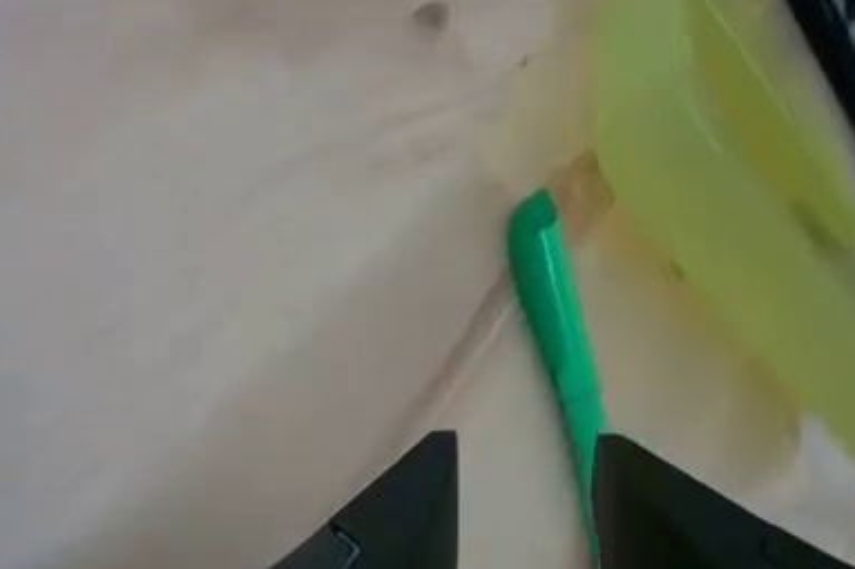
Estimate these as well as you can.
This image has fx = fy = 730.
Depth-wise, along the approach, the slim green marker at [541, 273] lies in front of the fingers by 10cm.
